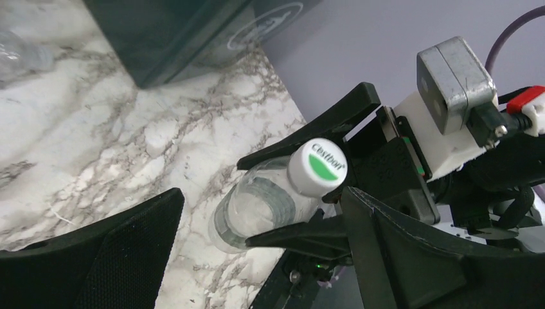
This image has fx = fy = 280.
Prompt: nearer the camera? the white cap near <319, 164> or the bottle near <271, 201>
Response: The white cap.

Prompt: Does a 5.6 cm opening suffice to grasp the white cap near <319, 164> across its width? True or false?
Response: True.

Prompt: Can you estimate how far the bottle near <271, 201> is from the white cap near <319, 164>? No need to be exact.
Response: 0.05 m.

